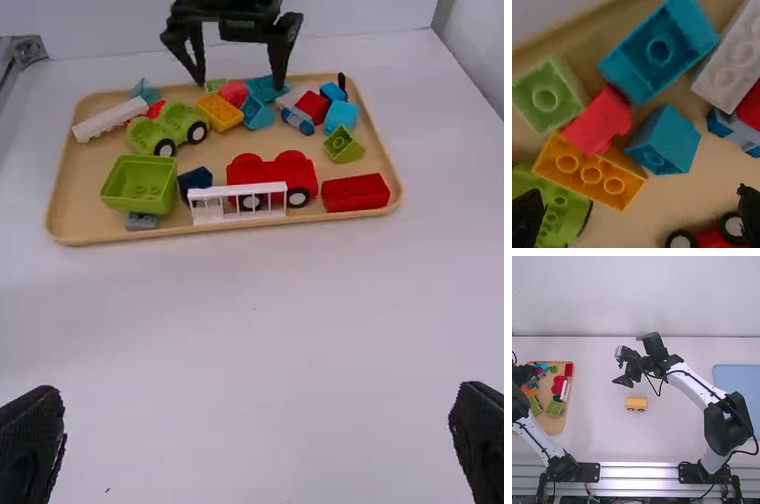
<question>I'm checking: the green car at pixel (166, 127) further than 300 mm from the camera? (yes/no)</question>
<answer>yes</answer>
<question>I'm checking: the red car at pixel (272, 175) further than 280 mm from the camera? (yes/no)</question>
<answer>yes</answer>
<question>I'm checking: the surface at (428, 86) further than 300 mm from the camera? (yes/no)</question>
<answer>yes</answer>
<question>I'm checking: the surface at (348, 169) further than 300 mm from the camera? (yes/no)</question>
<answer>yes</answer>
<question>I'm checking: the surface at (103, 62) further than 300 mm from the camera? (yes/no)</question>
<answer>yes</answer>
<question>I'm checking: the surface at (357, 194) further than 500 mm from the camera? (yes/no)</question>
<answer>no</answer>
